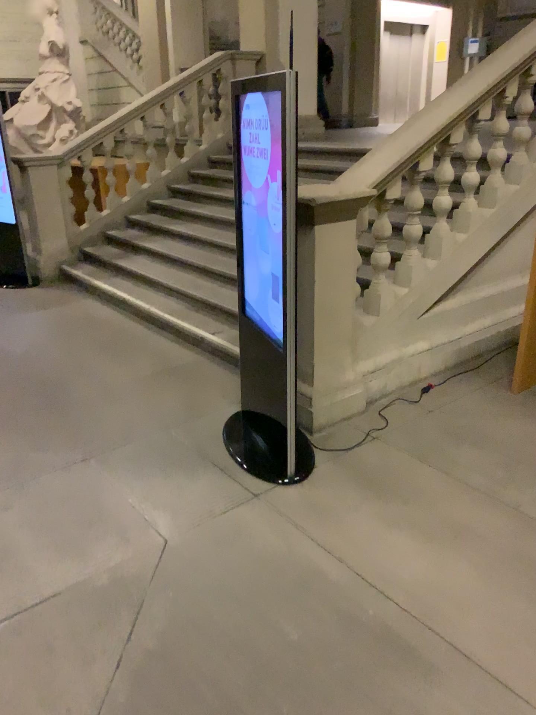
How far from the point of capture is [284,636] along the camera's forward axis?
2037 millimetres

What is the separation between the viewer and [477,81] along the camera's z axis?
3582mm

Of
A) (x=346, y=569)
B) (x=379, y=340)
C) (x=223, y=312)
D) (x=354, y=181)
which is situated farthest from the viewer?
(x=223, y=312)

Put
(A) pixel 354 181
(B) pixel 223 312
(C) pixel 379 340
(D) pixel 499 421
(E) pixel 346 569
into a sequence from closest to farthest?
1. (E) pixel 346 569
2. (A) pixel 354 181
3. (D) pixel 499 421
4. (C) pixel 379 340
5. (B) pixel 223 312

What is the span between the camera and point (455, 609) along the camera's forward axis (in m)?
2.13

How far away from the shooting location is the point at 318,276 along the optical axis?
10.1 feet

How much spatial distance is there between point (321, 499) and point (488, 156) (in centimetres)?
263

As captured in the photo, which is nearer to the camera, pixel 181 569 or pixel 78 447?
pixel 181 569

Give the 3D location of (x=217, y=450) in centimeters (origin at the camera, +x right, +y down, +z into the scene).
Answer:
(-26, 54, 319)

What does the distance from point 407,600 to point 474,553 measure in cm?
40

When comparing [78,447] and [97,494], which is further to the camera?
[78,447]

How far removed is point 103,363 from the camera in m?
4.30

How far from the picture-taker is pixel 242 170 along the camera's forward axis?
120 inches

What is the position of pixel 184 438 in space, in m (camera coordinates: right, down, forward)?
(-0.46, 0.50, 3.31)

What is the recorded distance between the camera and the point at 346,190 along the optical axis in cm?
301

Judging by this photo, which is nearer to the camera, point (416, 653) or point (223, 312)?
point (416, 653)

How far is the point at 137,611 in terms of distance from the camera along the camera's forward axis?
215cm

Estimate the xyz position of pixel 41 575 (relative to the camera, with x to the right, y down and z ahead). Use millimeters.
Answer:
(-878, 880, 2318)

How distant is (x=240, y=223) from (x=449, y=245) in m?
1.54

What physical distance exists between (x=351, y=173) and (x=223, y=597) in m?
2.19

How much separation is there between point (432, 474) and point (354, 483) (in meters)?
0.40

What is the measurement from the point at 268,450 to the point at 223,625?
1.11m

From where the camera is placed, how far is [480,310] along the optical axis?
166 inches
